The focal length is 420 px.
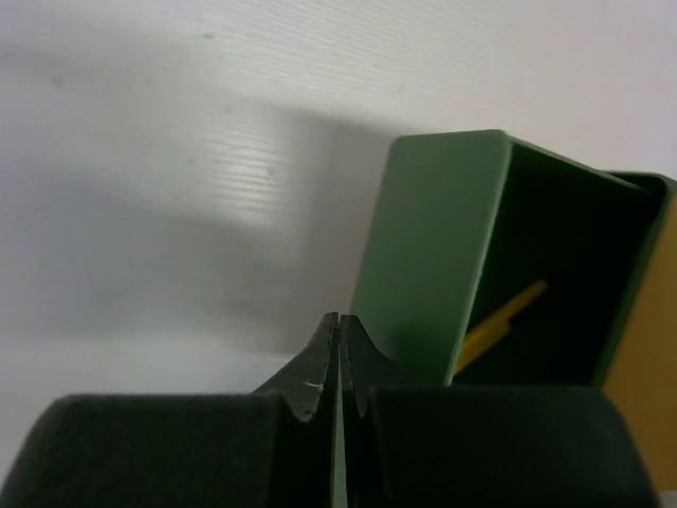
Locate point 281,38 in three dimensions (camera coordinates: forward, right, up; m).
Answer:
(0.219, -0.033, 0.115)

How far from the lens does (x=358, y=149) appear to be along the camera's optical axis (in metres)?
0.248

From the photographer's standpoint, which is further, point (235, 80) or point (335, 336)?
point (235, 80)

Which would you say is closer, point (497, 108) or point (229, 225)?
point (229, 225)

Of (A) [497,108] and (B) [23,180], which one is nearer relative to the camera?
(B) [23,180]

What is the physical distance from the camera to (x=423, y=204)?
0.458ft

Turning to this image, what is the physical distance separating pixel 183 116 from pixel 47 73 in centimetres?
6.0

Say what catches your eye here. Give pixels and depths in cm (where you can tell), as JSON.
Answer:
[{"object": "dark green drawer", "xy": [434, 254], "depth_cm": 13.0}, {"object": "utility knife", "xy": [497, 323]}]

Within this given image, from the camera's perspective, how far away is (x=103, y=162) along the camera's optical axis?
0.203 metres

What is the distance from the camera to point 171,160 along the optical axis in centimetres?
21.4

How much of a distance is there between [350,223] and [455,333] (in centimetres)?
15.1

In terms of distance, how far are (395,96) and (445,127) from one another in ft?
0.133

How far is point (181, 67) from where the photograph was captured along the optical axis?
0.205m

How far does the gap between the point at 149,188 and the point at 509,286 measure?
0.194m

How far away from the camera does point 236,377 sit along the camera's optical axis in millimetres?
256

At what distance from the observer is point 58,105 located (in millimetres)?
192

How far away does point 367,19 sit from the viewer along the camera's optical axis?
0.232 m

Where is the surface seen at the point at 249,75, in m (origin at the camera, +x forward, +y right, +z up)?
(0.217, -0.050, 0.095)
